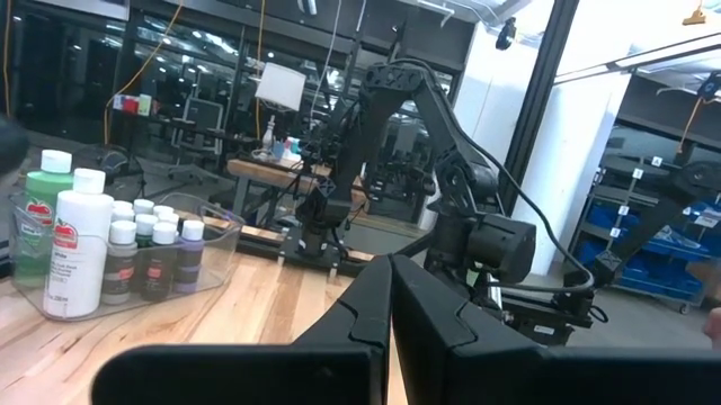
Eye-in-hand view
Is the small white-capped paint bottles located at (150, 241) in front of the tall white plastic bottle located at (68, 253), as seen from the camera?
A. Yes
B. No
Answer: B
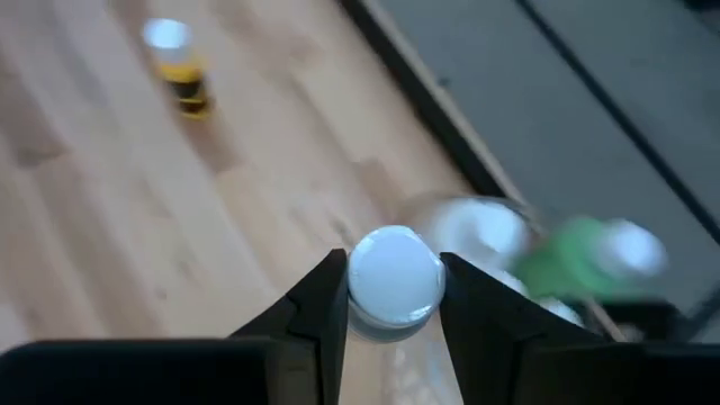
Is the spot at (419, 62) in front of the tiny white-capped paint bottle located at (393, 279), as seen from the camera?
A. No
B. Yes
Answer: A
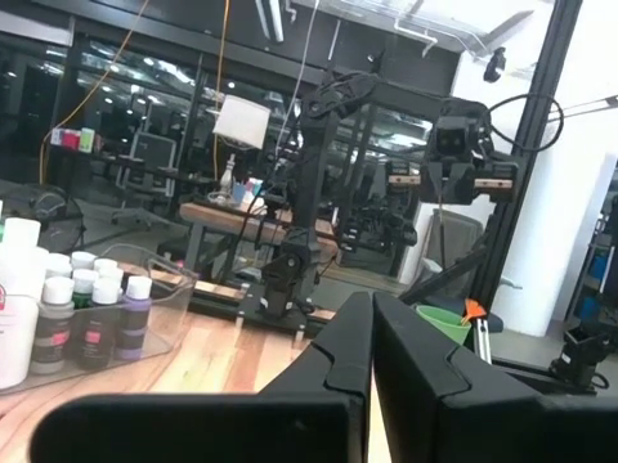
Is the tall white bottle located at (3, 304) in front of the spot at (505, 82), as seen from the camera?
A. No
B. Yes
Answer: B
